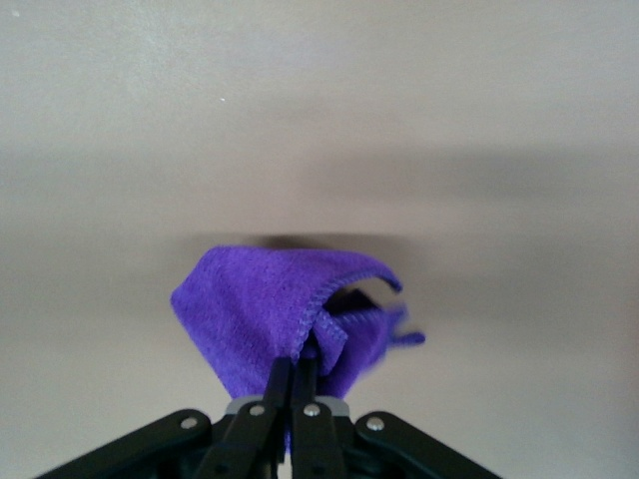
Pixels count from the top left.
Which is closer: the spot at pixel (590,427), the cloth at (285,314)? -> cloth at (285,314)
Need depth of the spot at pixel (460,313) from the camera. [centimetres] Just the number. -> 27.9
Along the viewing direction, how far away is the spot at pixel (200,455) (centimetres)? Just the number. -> 10.5
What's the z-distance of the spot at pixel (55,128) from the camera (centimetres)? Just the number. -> 24.2
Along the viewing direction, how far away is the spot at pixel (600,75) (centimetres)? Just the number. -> 22.3
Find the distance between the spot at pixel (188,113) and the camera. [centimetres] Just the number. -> 23.7
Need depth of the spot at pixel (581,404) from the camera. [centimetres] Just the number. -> 30.4
